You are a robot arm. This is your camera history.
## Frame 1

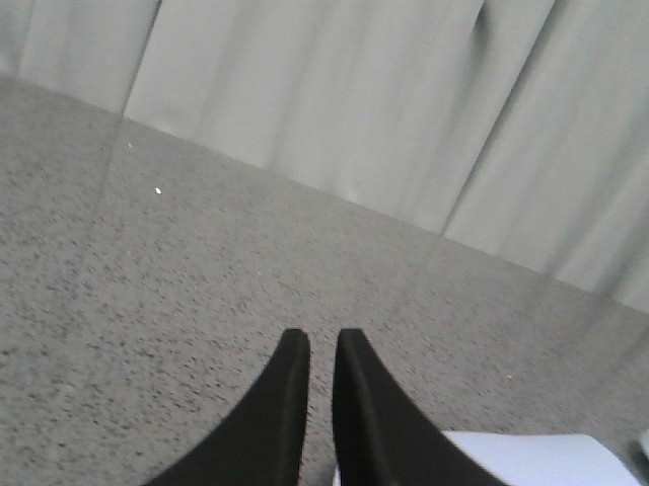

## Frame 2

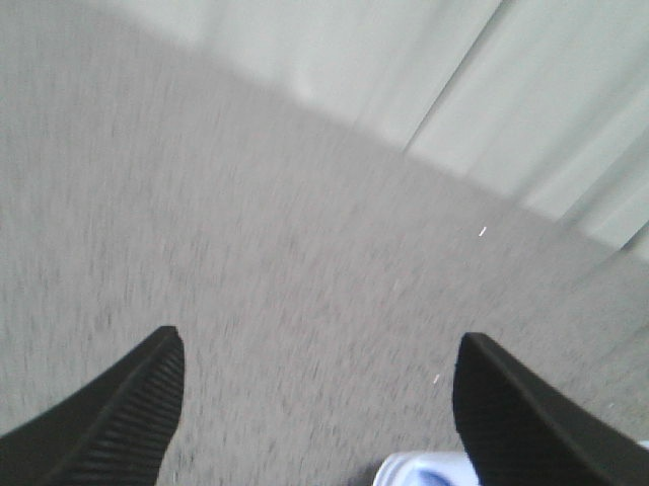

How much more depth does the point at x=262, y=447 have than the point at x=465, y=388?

Around 137mm, I think.

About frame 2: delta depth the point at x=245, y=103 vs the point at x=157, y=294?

Around 201mm deeper.

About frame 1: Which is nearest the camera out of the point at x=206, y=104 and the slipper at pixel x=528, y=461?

Looks like the slipper at pixel x=528, y=461.

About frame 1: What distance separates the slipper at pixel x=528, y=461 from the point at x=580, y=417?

Approximately 180mm.

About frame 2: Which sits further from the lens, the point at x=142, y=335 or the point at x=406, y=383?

The point at x=406, y=383, by depth.

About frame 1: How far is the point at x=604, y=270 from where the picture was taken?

It's roughly 726mm from the lens.

